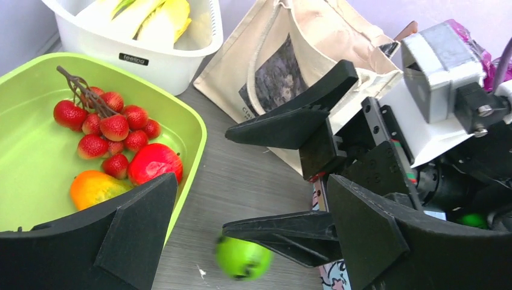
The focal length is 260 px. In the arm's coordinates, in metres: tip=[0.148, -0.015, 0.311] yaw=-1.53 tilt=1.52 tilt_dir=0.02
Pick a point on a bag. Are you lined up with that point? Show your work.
Bag: at (292, 37)
Where the gripper would land if lowered straight down: (156, 274)
Error right in the picture ≈ 0.091 m
Error up in the picture ≈ 0.288 m
Picture right, in the arm's axes = (cos(yaw), sin(yaw)) = (cos(-1.53), sin(-1.53)) = (0.041, -0.999)
Picture up, in the arm's axes = (-sin(yaw), cos(yaw)) = (0.999, 0.041)
Move = error right × picture right + error up × picture up = 0.091 × (0.041, -0.999) + 0.288 × (0.999, 0.041) = (0.291, -0.079) m
Target = tip + move = (0.148, -0.015) + (0.291, -0.079) = (0.439, -0.094) m
Length of the move = √(0.291² + (-0.079)²) = 0.302 m
Lined up (within 0.02 m)? 0.302 ≥ 0.02, so no
